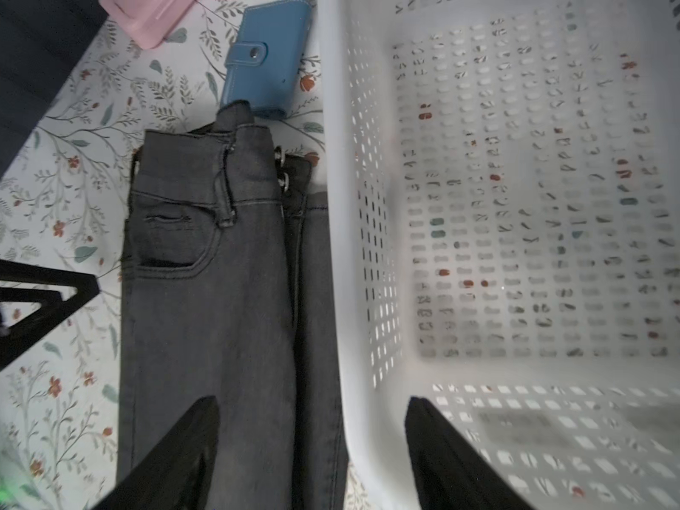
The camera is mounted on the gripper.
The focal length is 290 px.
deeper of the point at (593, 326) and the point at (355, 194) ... point at (593, 326)
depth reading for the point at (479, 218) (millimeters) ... 233
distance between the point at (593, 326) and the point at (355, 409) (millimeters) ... 188
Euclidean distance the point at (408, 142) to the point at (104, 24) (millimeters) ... 394
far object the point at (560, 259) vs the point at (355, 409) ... point at (560, 259)
